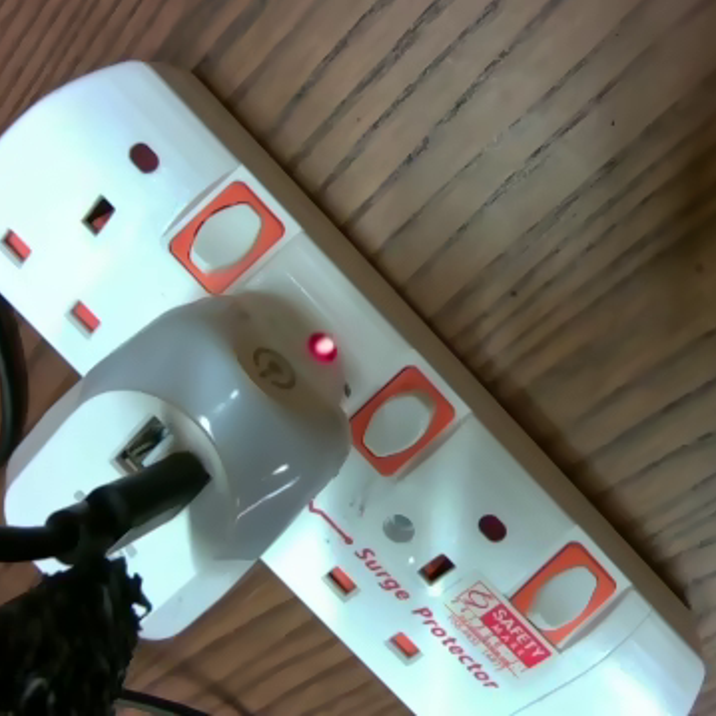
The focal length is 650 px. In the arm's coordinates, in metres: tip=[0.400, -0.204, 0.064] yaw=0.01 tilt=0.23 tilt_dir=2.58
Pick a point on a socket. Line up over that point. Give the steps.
Socket: pixel (419, 340)
Spot straight below the gripper: (502, 441)
Error right in the image ≈ -0.021 m
Error up in the image ≈ 0.020 m
Image right, in the arm's axes = (cos(yaw), sin(yaw)) = (cos(0.01), sin(0.01)) = (1.000, 0.010)
Image up, in the arm's axes = (-sin(yaw), cos(yaw)) = (-0.010, 1.000)
Move = error right * image right + error up * image up = -0.021 * (1.000, 0.010) + 0.020 * (-0.010, 1.000) = (-0.021, 0.020) m
Target = tip + move = (0.400, -0.204) + (-0.021, 0.020) = (0.379, -0.184) m
Length of the move = sqrt((-0.021)^2 + 0.020^2) = 0.029 m
Lined up to begin with (within 0.02 m)? 0.029 >= 0.02, so no
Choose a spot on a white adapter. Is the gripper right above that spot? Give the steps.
White adapter: pixel (232, 429)
Spot straight below the gripper: (502, 441)
Error right in the image ≈ -0.043 m
Error up in the image ≈ 0.015 m
Image right, in the arm's axes = (cos(yaw), sin(yaw)) = (cos(0.01), sin(0.01)) = (1.000, 0.010)
Image up, in the arm's axes = (-sin(yaw), cos(yaw)) = (-0.010, 1.000)
Move = error right * image right + error up * image up = -0.043 * (1.000, 0.010) + 0.015 * (-0.010, 1.000) = (-0.043, 0.015) m
Target = tip + move = (0.400, -0.204) + (-0.043, 0.015) = (0.357, -0.189) m
Length of the move = sqrt((-0.043)^2 + 0.015^2) = 0.046 m
Lined up (within 0.02 m)? 0.046 >= 0.02, so no
